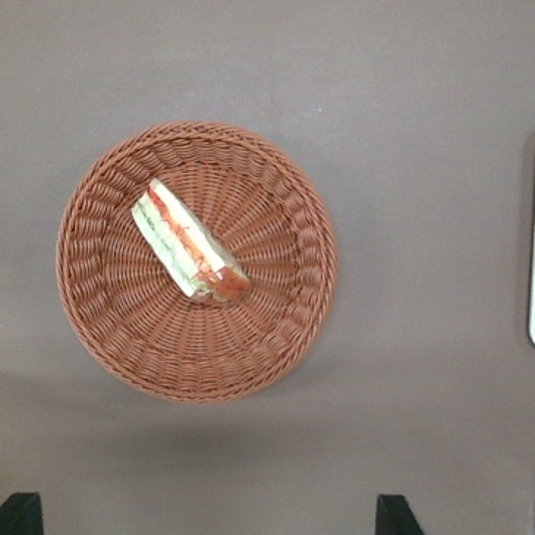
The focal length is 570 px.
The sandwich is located 39.8 cm from the end effector's fingertips.
